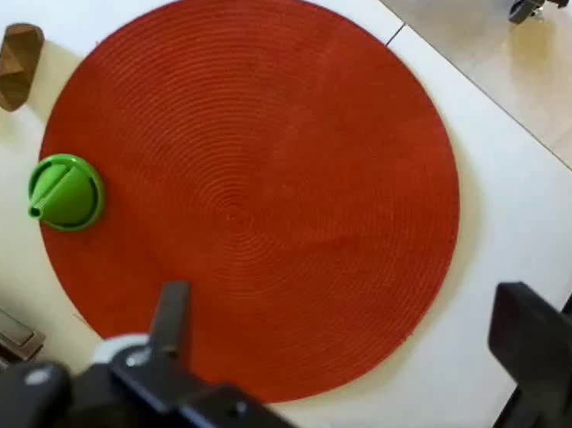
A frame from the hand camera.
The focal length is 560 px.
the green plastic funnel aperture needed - 6.2 centimetres
